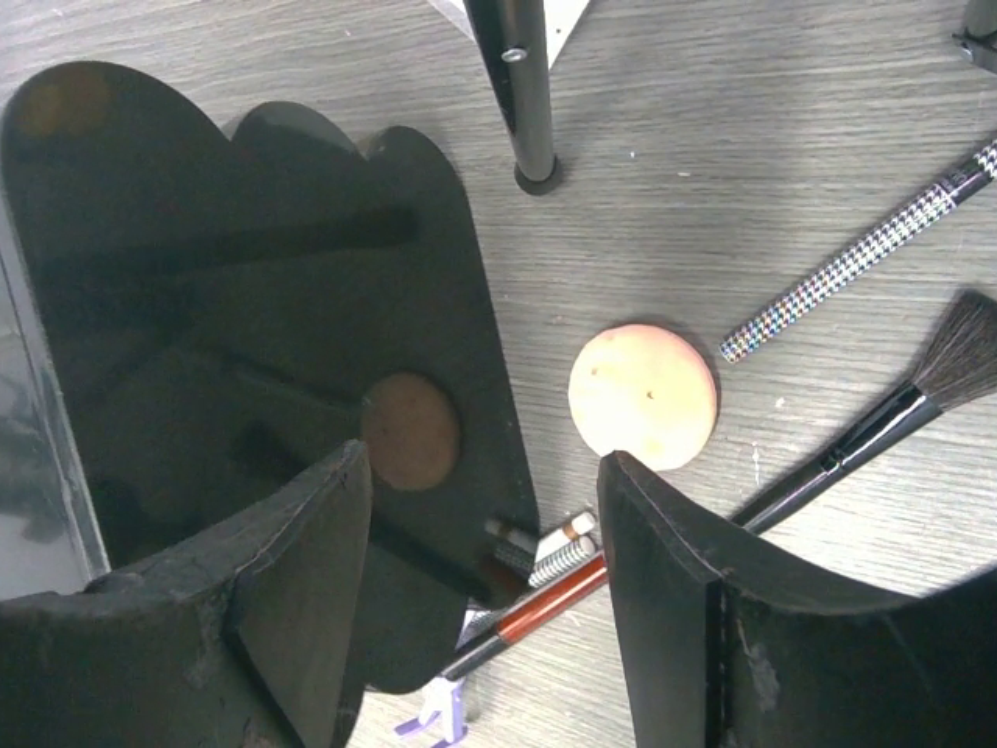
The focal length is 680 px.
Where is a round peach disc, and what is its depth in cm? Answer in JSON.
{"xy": [642, 398], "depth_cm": 26.1}
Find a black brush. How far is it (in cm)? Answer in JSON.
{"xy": [972, 362], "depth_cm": 20.5}
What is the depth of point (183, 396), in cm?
20.1
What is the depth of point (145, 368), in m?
0.193
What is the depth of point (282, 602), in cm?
8.9
